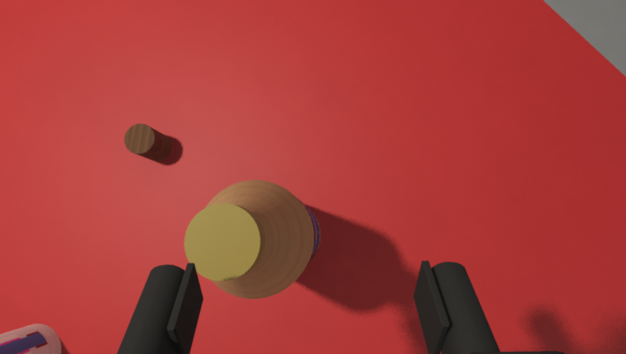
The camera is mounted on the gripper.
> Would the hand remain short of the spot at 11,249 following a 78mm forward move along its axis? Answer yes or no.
yes
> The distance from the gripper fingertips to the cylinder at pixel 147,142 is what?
257mm
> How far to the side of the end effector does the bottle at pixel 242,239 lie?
26mm to the left
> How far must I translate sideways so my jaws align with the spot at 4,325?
276mm to the left
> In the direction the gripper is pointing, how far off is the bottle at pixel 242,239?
25mm
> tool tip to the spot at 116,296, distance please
296mm
